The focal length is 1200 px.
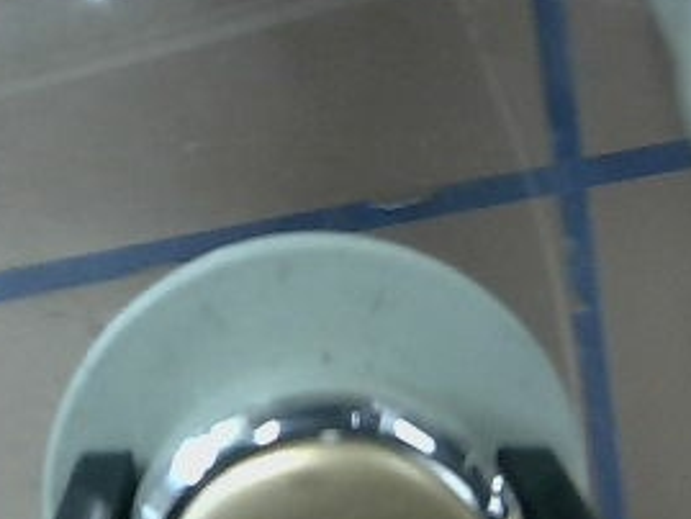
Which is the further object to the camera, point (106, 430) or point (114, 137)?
point (114, 137)

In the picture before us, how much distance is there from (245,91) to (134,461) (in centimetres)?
23.2

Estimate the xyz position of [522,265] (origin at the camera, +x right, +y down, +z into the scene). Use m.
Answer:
(0.056, 0.002, 0.392)

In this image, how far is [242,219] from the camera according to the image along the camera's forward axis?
37.3cm

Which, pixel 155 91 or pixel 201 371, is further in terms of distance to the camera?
pixel 155 91

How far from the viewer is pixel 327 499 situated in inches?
4.97

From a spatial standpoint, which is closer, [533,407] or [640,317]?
[533,407]

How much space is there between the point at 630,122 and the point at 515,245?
52 mm

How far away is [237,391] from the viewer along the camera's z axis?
0.138m

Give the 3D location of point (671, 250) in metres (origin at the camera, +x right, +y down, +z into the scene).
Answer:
(0.104, -0.003, 0.398)

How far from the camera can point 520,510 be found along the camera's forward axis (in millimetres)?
144

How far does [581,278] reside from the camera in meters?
0.397

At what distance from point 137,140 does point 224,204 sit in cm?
3.4

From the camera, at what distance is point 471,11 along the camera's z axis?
1.196 ft

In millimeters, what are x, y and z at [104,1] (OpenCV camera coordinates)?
(-70, -75, 342)

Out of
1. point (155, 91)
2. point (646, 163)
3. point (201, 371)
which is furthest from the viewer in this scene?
point (646, 163)

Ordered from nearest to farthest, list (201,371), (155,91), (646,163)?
1. (201,371)
2. (155,91)
3. (646,163)

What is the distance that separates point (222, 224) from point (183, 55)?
0.054 metres

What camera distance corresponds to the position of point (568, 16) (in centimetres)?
37.0

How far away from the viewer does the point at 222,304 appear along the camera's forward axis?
5.76 inches

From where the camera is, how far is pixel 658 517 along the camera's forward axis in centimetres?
42.8

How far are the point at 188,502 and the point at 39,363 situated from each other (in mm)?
263
